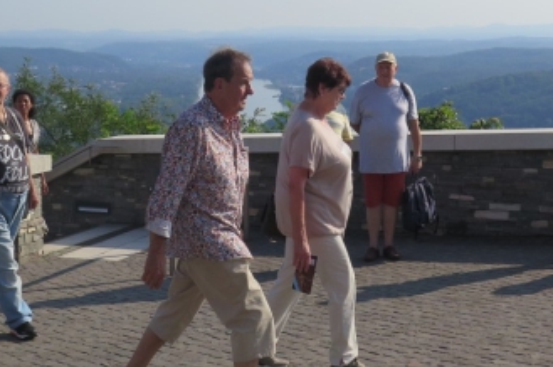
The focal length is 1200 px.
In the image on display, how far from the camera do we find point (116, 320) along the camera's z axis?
7.61 m

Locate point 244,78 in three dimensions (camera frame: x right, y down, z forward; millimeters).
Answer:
(-137, -453, 5149)

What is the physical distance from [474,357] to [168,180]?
2290mm

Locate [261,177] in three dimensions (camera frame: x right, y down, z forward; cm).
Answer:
(-14, -5, 1106)

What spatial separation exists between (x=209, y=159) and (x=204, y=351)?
1.95 m

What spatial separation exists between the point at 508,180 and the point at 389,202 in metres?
1.54

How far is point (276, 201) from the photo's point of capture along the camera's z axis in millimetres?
5993

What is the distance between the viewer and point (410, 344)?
6.79 meters

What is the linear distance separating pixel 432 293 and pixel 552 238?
261 cm

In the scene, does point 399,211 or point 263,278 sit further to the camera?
point 399,211

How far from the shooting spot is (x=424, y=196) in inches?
382

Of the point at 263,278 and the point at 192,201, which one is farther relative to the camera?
the point at 263,278

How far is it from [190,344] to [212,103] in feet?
7.01

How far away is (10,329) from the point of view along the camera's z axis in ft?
23.4

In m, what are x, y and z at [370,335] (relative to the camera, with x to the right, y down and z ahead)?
(0.55, 0.89, 7.01)

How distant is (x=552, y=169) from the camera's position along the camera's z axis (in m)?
10.4

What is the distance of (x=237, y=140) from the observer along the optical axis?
5278mm

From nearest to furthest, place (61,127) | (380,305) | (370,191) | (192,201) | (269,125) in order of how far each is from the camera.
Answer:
(192,201) → (380,305) → (370,191) → (269,125) → (61,127)

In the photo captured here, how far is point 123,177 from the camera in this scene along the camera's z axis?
11767 mm

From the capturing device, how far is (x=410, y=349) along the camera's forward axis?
263 inches

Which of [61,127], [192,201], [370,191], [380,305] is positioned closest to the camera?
[192,201]

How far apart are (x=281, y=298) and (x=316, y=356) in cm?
54
